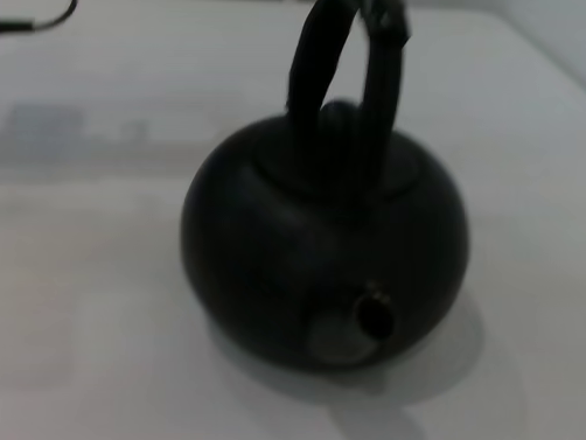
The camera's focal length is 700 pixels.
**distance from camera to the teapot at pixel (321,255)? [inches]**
10.4 in

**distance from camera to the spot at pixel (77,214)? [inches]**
15.7 in

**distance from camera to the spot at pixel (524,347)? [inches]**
13.4 in

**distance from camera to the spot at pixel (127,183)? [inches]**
16.9 in

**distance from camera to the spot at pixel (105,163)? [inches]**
17.5 in

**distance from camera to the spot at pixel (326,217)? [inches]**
10.6 in

